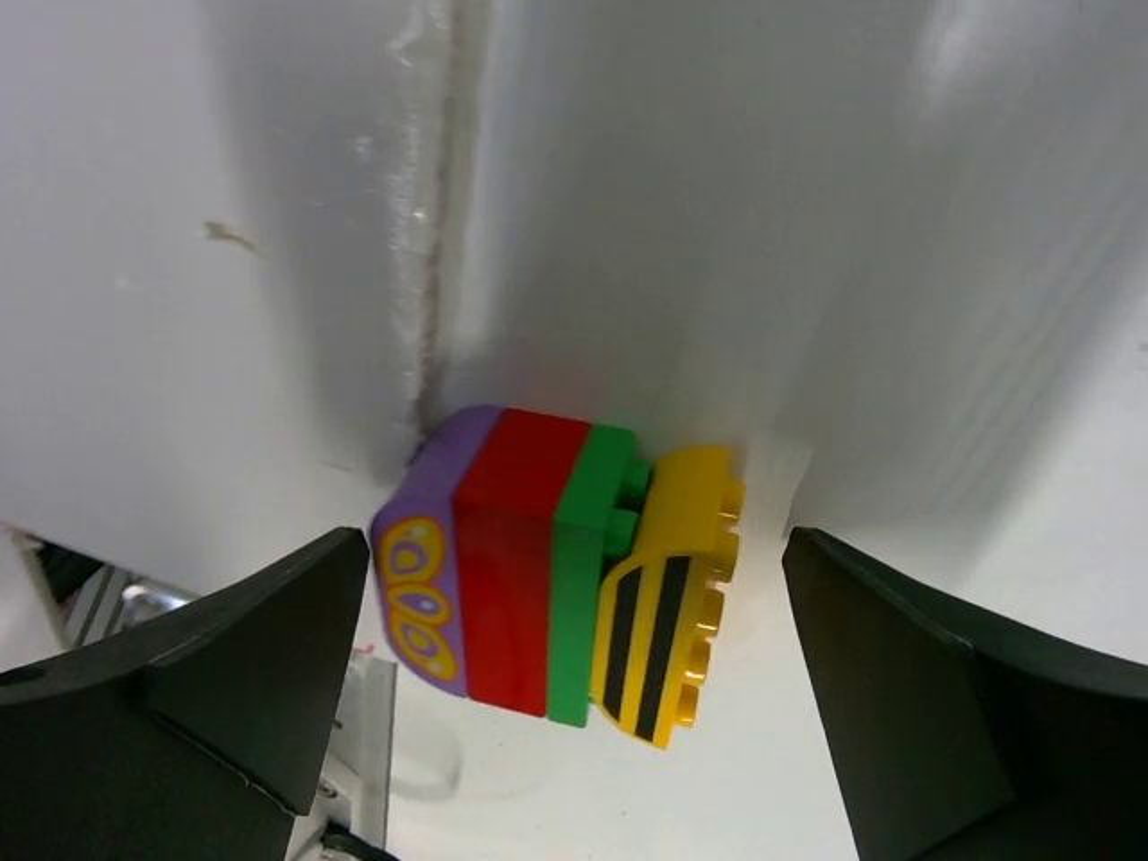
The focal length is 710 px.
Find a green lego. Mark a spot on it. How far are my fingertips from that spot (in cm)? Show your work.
Where the fingertips would meet: pixel (573, 542), depth ≈ 14.9 cm
Green lego: pixel (596, 521), depth ≈ 11.7 cm
Forward = object depth - fingertip depth = 11.7 - 14.9 = -3.2 cm
Right of the fingertips ≈ 0.4 cm
Down from the fingertips ≈ -0.8 cm
Total distance = sqrt(forward^2 + right^2 + down^2) = sqrt((-3.2)^2 + 0.4^2 + (-0.8)^2) = 3.3 cm
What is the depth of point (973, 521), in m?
0.14
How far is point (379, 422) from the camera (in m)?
0.16
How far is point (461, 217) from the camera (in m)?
0.13
